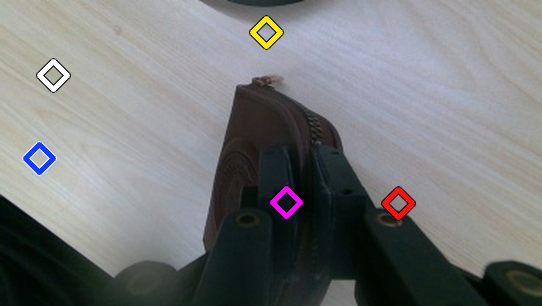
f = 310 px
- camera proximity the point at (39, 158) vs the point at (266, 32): the point at (266, 32)
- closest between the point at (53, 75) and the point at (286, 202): the point at (286, 202)
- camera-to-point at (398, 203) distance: 8 inches
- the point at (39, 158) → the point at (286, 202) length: 9 inches
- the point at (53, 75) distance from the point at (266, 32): 6 inches
